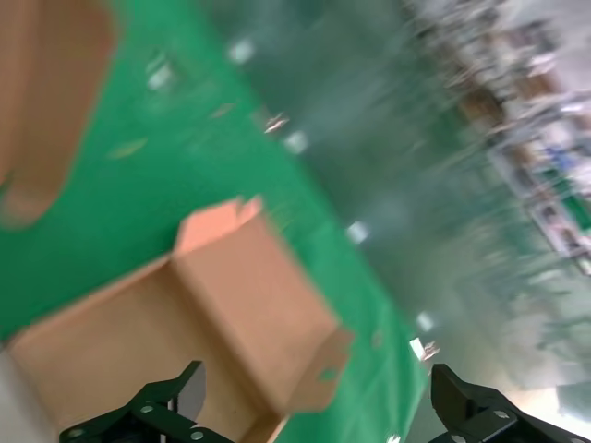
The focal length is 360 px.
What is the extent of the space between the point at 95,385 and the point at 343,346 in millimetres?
349

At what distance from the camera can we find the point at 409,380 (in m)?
0.681

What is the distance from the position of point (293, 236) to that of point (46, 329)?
403 mm

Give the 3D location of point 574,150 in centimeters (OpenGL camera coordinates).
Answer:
(385.7, 101.6, -497.3)

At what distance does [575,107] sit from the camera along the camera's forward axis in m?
4.896

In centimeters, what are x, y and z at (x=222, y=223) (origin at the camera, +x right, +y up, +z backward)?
(-10.8, 0.0, -52.2)

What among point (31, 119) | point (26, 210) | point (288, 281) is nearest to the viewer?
point (31, 119)

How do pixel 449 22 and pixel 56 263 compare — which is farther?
pixel 449 22

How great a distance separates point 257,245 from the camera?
1.906ft

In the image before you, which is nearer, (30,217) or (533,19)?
(30,217)

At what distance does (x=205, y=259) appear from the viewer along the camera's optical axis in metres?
0.491

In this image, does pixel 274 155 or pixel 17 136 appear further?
pixel 274 155

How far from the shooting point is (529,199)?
540.2 cm

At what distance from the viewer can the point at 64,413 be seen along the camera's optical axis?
1.066 feet

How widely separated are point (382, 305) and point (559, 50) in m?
5.930

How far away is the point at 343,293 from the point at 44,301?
1.535 feet

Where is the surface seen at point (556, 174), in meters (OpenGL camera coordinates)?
(3.723, 0.705, -5.147)

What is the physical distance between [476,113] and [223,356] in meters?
5.971

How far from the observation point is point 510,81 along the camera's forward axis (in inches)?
200.81

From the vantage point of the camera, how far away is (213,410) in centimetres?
41.5

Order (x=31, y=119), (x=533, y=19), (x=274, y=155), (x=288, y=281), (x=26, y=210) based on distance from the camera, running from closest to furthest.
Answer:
(x=31, y=119) → (x=26, y=210) → (x=288, y=281) → (x=274, y=155) → (x=533, y=19)

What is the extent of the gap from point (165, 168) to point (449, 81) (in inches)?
230.91

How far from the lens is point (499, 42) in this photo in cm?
505.6
